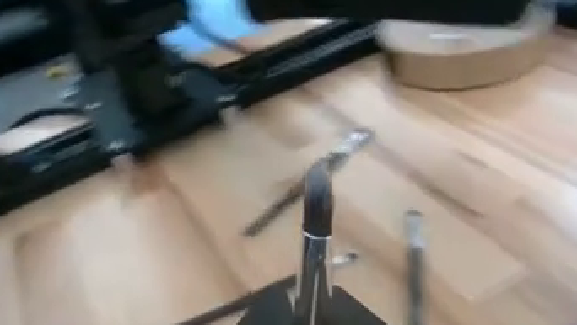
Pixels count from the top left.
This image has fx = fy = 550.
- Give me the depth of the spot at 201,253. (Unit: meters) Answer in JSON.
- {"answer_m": 0.362}
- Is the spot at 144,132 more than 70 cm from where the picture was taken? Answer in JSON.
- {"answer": false}
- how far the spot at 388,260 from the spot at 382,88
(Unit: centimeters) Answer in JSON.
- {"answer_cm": 22.1}
